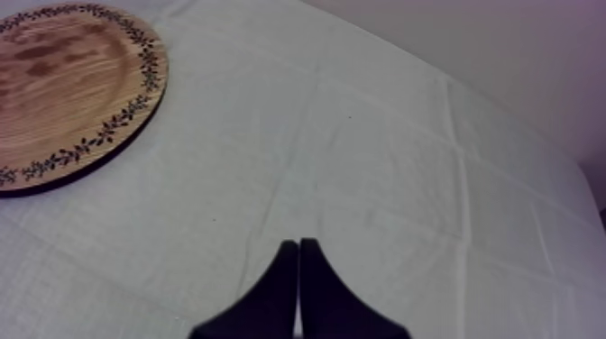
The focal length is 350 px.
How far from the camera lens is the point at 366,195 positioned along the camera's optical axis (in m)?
0.354

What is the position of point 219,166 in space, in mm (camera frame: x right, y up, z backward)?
(-84, 4, -309)

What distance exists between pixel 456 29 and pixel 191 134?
1.566 ft

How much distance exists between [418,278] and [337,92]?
9.66 inches

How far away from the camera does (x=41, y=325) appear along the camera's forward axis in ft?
0.555

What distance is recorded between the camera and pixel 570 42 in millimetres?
519

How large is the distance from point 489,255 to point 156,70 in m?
0.429

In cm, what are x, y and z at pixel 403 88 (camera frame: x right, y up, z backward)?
(13.5, 12.3, -50.3)

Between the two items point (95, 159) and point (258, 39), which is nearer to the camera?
point (95, 159)

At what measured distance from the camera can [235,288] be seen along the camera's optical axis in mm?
246

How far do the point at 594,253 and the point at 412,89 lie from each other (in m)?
0.471

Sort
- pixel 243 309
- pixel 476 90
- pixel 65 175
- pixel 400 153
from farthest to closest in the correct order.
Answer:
1. pixel 476 90
2. pixel 400 153
3. pixel 65 175
4. pixel 243 309

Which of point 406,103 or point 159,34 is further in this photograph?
point 406,103

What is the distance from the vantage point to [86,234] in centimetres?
22.4

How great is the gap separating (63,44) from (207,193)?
0.891 feet

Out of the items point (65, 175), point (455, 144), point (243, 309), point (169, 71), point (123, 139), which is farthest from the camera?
point (455, 144)

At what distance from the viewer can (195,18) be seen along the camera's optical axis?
428mm

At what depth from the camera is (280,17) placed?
19.61 inches

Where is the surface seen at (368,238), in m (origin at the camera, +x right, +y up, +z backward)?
(0.052, -0.064, -0.324)

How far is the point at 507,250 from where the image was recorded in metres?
0.389

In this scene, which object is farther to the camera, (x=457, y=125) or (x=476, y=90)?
(x=476, y=90)

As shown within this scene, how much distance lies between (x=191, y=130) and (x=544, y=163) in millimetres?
616

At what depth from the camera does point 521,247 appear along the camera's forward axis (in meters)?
0.405
